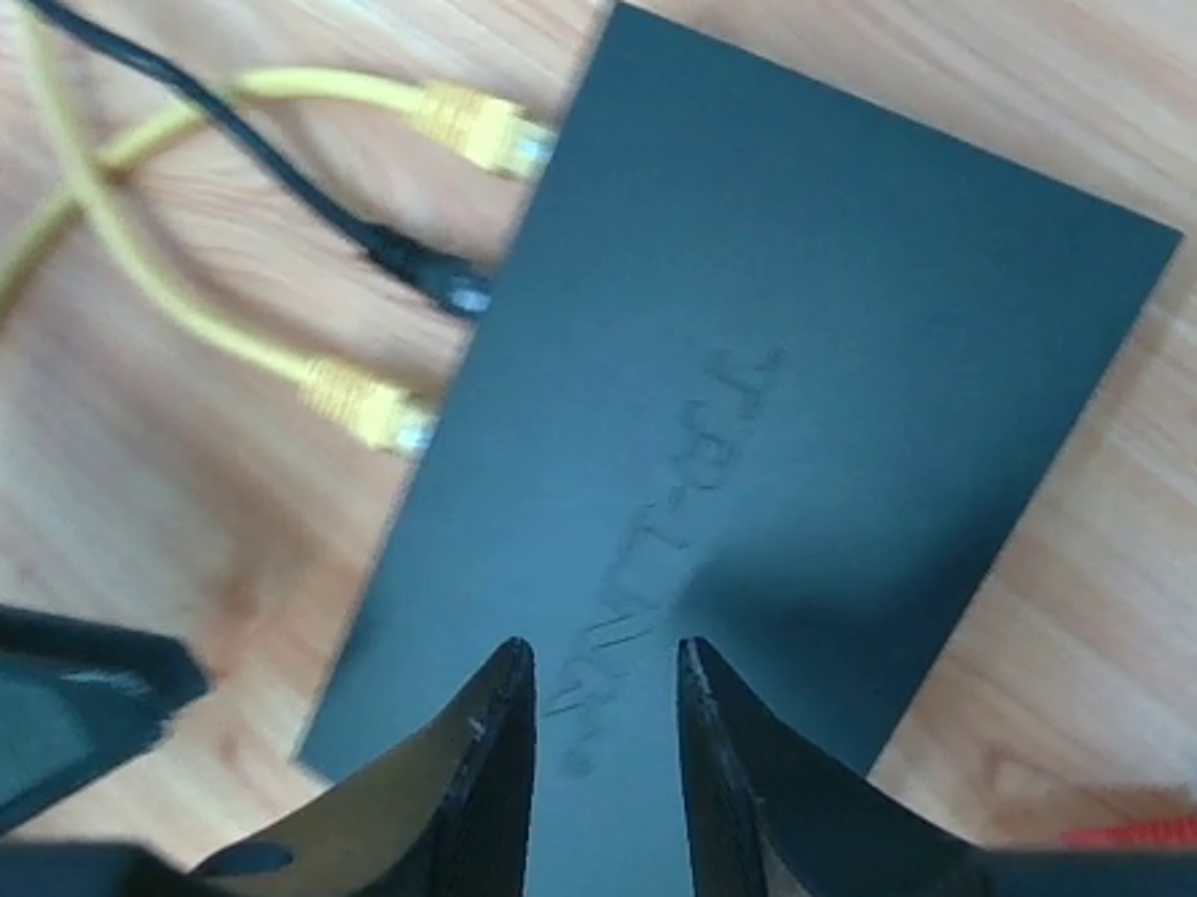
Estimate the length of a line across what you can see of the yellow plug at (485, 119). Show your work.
Physical size ~ 1.2 cm
Edge pixels: (467, 157), (497, 97)
Size in pixels = sqrt((497 - 467)**2 + (157 - 97)**2) = 67 px
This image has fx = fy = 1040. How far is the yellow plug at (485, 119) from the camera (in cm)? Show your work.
Depth = focal length * physical size / size in pixels = 1040 * 1.2 / 67 = 18.6 cm
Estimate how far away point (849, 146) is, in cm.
15.9
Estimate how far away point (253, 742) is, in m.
0.247
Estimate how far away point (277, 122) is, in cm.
22.7
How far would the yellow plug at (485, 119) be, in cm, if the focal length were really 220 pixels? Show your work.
Depth = focal length * physical size / size in pixels = 220 * 1.2 / 67 = 3.9 cm
